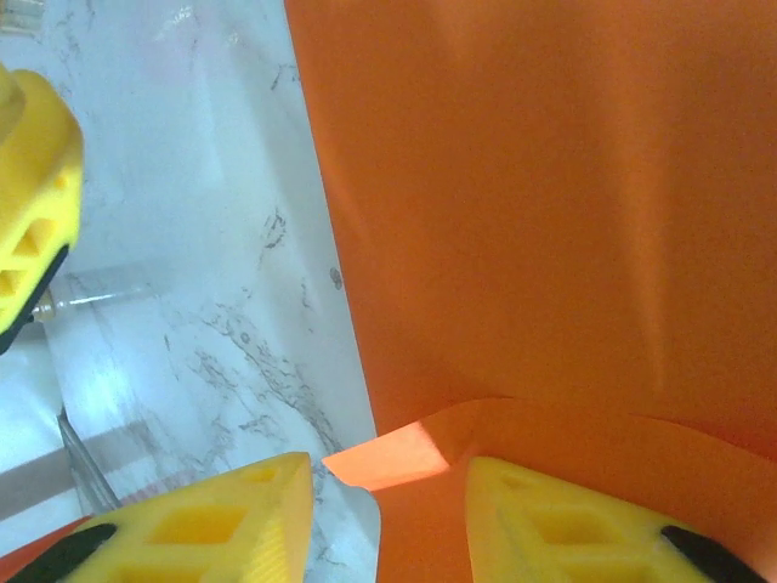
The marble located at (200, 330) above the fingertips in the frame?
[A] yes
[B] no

[A]

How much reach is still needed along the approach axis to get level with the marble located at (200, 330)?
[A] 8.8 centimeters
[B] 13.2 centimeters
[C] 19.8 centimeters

[A]

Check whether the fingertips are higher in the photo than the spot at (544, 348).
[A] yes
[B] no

[B]

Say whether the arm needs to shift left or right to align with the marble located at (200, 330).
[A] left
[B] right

[A]

